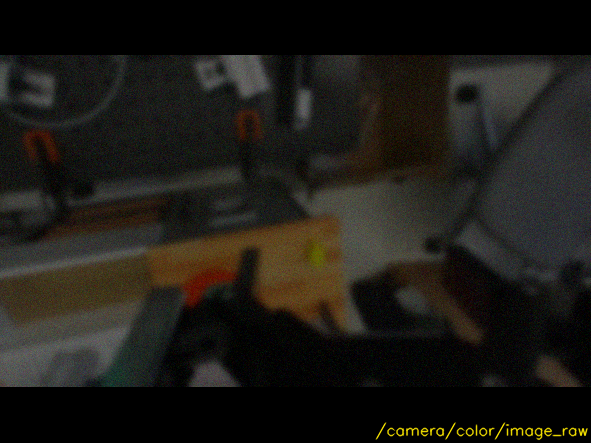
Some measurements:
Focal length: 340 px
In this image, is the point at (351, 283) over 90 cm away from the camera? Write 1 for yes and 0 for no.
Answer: 1
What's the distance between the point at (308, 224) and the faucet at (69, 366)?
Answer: That's roughly 46.7 cm.
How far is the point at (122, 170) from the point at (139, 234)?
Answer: That's roughly 20.6 cm.
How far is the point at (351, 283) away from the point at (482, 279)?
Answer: About 143.5 cm.
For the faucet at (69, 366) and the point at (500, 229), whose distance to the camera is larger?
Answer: The point at (500, 229) is the more distant one.
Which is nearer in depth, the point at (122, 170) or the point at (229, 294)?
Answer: The point at (229, 294) is in front.
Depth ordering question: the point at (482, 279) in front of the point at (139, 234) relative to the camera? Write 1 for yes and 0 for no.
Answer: 1
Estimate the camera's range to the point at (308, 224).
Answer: It's about 69.6 cm away.
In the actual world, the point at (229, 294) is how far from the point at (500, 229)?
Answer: About 104.5 cm apart.
